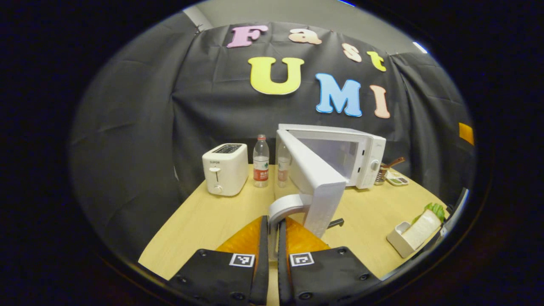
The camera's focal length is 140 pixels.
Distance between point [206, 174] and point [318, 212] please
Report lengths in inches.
approx. 17.8in
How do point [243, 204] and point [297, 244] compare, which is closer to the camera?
point [297, 244]
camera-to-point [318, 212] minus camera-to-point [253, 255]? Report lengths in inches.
approx. 1.4in
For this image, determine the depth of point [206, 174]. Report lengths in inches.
approx. 17.8in
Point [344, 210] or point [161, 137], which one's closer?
point [344, 210]
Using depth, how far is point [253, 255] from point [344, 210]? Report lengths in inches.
approx. 17.3in
